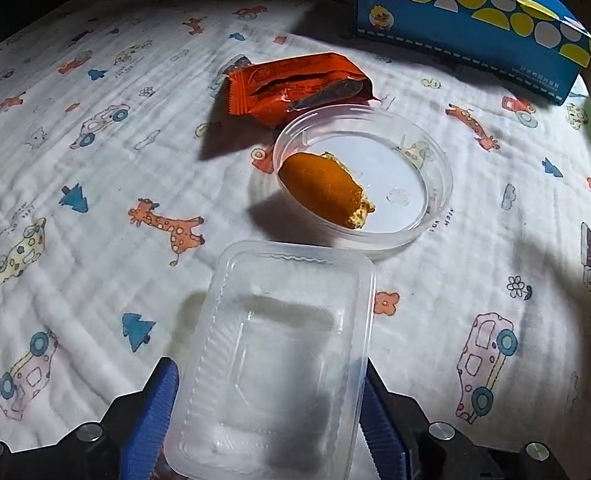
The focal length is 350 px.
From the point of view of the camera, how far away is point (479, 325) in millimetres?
147

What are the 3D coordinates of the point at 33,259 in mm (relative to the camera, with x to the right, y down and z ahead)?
(-150, 7, 162)

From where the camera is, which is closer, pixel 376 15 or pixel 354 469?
pixel 354 469

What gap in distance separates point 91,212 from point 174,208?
53 mm

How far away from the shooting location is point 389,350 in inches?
5.57

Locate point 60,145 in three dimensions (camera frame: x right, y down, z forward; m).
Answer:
(-0.172, -0.076, 0.215)

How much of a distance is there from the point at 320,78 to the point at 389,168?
2.70 inches

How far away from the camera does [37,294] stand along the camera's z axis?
15.0cm

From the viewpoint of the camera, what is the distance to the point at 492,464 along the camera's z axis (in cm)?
6.5

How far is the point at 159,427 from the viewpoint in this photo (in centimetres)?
8.5

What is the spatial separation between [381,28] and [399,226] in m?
0.222

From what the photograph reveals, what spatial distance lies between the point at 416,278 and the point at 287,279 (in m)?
0.065

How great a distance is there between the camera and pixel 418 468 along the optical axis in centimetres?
6.6

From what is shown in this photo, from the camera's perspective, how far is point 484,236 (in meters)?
0.174

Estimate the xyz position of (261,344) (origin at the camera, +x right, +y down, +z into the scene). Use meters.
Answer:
(-0.012, 0.039, 0.128)

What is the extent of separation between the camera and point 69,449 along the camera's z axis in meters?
0.058

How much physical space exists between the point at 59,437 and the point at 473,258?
219 mm

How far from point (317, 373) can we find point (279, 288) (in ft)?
0.118

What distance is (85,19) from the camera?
1.243 ft

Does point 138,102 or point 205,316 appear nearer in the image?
point 205,316

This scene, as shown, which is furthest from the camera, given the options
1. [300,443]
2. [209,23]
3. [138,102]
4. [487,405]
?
[209,23]

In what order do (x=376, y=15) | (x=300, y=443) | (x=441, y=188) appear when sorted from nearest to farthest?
(x=300, y=443)
(x=441, y=188)
(x=376, y=15)

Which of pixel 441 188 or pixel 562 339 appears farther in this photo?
pixel 441 188
